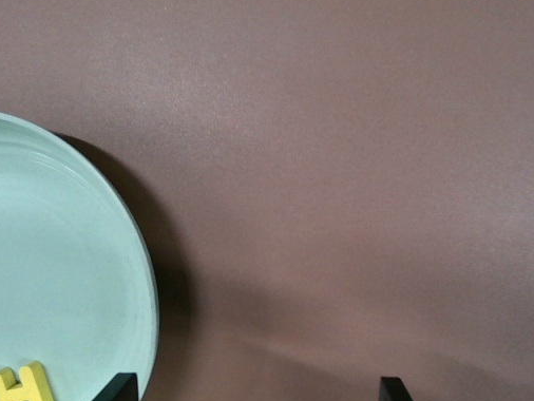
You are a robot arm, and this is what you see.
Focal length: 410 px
[request] Suppose the pale green plate @ 51,284 gets flicked horizontally so it crosses the whole picture before leaving. Does it go left or right?
A: left
B: right
[reply] B
[request] Suppose a half-photo thumbnail must include the pale green plate @ 51,284. Which half, left or right, should it show?
A: right
B: left
[reply] B
